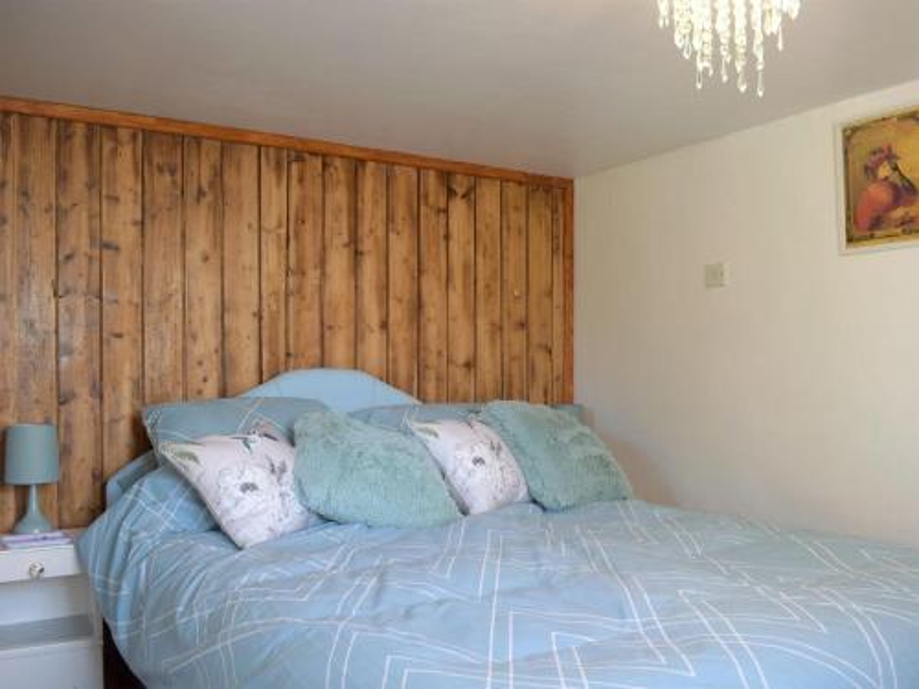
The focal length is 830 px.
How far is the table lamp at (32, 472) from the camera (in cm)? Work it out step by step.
Edges: (31, 423), (31, 534)
True span ≈ 34.6 cm
Span in the image = 534 - 423 = 111 px
Depth = focal length * true span / span in the image = 830 * 34.6 / 111 = 258.7 cm
